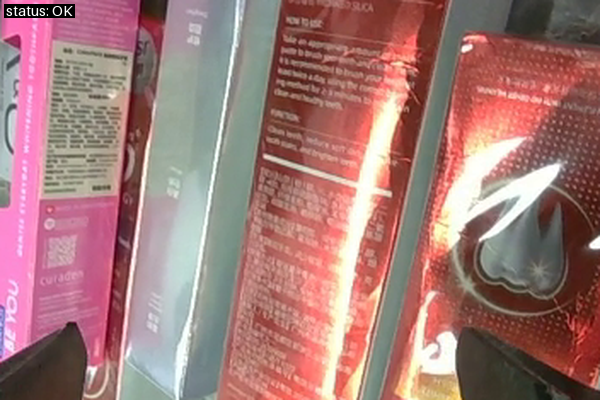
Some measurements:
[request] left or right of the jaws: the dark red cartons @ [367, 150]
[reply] Going by the photo, right.
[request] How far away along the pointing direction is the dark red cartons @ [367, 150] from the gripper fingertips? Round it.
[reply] It's 6 centimeters.
